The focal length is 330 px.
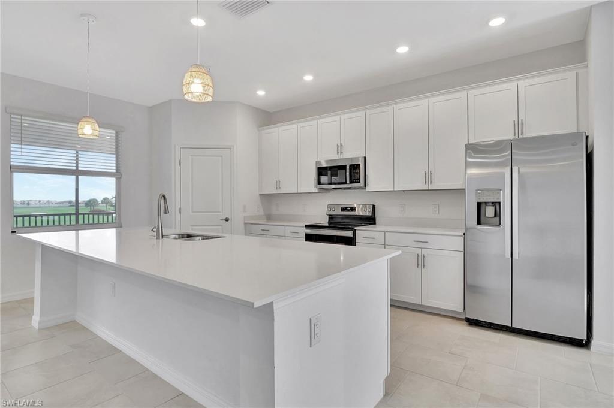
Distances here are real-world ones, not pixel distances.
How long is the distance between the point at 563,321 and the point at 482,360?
0.85 m

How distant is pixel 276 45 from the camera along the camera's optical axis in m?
3.26

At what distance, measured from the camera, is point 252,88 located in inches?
176

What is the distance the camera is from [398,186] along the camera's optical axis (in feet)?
12.9

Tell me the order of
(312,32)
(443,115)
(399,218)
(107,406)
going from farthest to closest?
(399,218) → (443,115) → (312,32) → (107,406)

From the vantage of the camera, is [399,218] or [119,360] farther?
[399,218]

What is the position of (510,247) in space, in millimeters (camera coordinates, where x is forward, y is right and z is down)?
(2912, 1779, 377)

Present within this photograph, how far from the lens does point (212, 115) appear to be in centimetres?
502

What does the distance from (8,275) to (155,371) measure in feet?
9.96

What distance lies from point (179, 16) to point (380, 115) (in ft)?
7.86

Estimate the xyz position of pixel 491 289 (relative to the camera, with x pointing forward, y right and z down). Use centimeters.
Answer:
(302, 167, 78)

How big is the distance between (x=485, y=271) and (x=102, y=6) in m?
3.91

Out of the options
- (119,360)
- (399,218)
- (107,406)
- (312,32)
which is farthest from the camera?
(399,218)

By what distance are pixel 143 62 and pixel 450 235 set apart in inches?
146

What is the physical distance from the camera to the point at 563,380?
2176 mm

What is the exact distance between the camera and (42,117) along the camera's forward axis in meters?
4.18

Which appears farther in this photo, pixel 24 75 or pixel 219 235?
pixel 24 75

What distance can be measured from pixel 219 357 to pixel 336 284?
0.82m

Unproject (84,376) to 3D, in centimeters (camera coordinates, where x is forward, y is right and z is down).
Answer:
(224, -150, 116)

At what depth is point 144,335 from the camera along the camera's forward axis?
2.38m

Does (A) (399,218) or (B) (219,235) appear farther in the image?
(A) (399,218)

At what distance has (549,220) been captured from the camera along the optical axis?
2750 millimetres

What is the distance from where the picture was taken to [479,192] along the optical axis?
3076 millimetres
